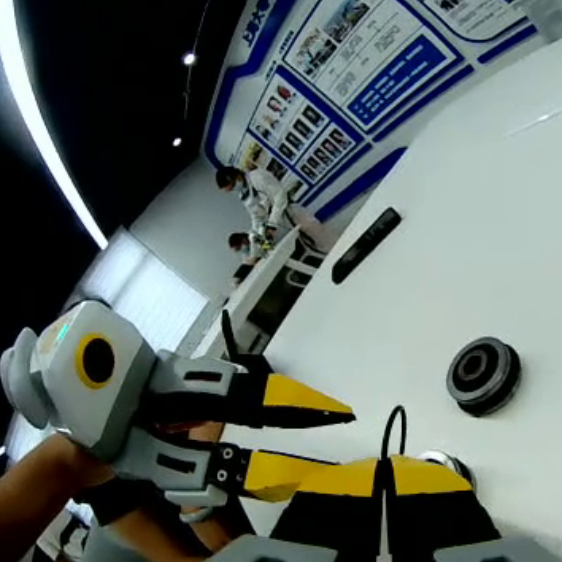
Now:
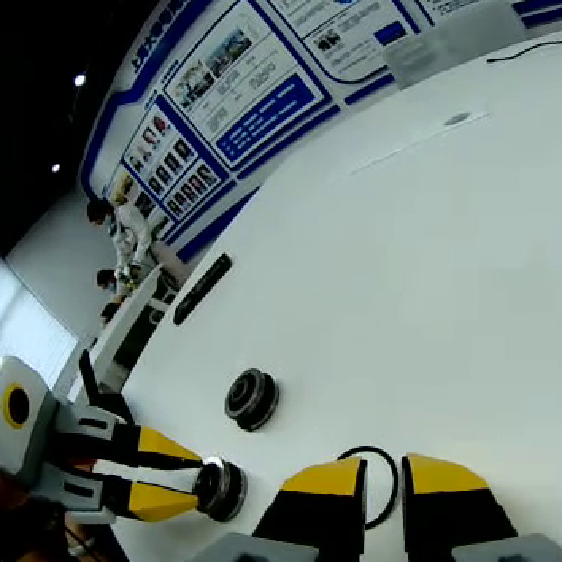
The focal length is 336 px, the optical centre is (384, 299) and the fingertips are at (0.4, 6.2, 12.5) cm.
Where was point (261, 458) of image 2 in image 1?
[484, 448]
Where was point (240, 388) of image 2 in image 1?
[475, 362]
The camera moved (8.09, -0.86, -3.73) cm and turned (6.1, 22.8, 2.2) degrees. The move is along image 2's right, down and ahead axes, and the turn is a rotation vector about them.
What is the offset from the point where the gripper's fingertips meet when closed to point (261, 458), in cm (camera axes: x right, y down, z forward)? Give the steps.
In image 1: (484, 448)
Lens distortion: too large to triangulate
Depth ≈ 19.1 cm
Right of the camera ≈ -8.0 cm
Down from the camera ≈ 10.3 cm
From the fingertips = (right, down, depth) - fingertips = (-8.0, 10.3, 19.1) - (0.4, 6.2, 12.5) = (-8.4, 4.1, 6.6) cm
Would the fingertips close on that exact spot? no
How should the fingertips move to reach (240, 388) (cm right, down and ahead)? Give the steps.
In image 1: (475, 362)
Lens distortion: too large to triangulate
Depth ≈ 22.3 cm
Right of the camera ≈ -10.5 cm
Down from the camera ≈ 6.4 cm
From the fingertips = (right, down, depth) - fingertips = (-10.5, 6.4, 22.3) - (0.4, 6.2, 12.5) = (-10.9, 0.2, 9.8) cm
Would the fingertips close on that exact spot? no
